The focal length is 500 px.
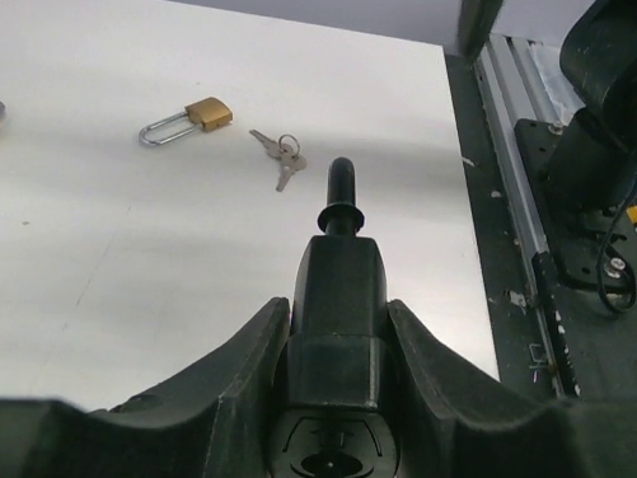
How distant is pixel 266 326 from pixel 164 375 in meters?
0.159

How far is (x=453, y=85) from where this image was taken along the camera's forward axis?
541 millimetres

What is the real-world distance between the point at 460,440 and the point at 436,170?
0.365 metres

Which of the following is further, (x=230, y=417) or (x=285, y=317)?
(x=285, y=317)

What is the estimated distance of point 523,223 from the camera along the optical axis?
1.236ft

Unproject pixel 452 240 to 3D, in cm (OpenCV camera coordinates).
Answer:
(9.5, 0.1, 34.7)

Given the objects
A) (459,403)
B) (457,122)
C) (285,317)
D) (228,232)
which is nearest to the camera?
(459,403)

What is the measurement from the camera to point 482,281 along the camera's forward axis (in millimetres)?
321

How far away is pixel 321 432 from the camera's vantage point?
94mm

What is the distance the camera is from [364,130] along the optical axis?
43.1cm

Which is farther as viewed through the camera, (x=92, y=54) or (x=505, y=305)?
(x=92, y=54)

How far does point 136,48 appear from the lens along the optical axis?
0.486m

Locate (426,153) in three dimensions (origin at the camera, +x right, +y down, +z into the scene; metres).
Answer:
(0.092, -0.073, 0.418)

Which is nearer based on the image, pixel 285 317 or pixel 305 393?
pixel 305 393

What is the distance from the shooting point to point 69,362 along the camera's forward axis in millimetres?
254

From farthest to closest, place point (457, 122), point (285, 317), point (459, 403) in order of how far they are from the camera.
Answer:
point (457, 122)
point (285, 317)
point (459, 403)

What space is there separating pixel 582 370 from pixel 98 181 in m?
0.336

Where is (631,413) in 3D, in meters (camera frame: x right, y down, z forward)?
(0.021, 0.012, 0.032)

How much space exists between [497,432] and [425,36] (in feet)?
2.158

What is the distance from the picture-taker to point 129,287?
290mm

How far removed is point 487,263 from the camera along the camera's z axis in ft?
1.173

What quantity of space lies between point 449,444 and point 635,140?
1.055ft
